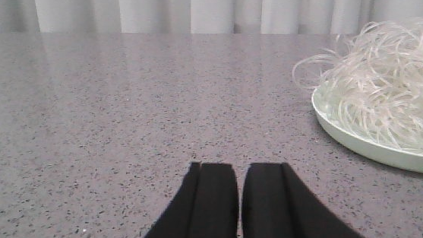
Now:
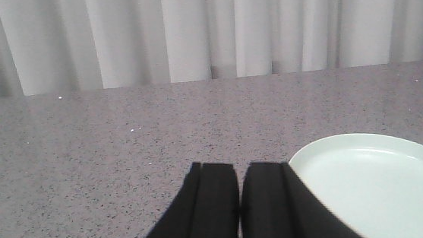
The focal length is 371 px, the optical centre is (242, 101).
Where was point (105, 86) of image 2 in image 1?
[123, 30]
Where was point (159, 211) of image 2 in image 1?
[168, 123]
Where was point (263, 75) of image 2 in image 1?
[289, 34]
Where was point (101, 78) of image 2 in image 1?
[120, 23]
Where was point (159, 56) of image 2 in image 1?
[182, 5]
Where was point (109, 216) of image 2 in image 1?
[113, 122]
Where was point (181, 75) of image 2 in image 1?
[202, 26]
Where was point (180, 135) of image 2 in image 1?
[196, 70]
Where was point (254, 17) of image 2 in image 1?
out of view
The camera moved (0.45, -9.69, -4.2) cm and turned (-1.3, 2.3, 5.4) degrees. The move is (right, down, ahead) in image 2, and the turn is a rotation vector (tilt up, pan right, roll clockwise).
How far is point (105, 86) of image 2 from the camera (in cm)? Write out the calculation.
In image 1: (123, 30)
Lens distortion: small
Corrected for the turn = (123, 30) rotated by (1.3, -2.3, -5.4) degrees = (99, 33)
Disparity in y = 33 - 86 = -53 px
Pixels from centre = 33 - 101 = -68 px
Depth = (focal length · move down - pixels from centre · move ahead) / disparity = (371 · (-9.69) - (-68) · (-4.2)) / (-53) = (-3594.99 - 285.6) / (-53) = -3880.59 / (-53) = 73.2 cm
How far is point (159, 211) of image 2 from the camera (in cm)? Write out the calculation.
In image 1: (168, 123)
Lens distortion: small
Corrected for the turn = (168, 123) rotated by (1.3, -2.3, -5.4) degrees = (155, 122)
Disparity in y = 122 - 211 = -89 px
Pixels from centre = 122 - 101 = 21 px
Depth = (focal length · move down - pixels from centre · move ahead) / disparity = (371 · (-9.69) - 21 · (-4.2)) / (-89) = (-3594.99 - (-88.2)) / (-89) = -3506.79 / (-89) = 39.4 cm
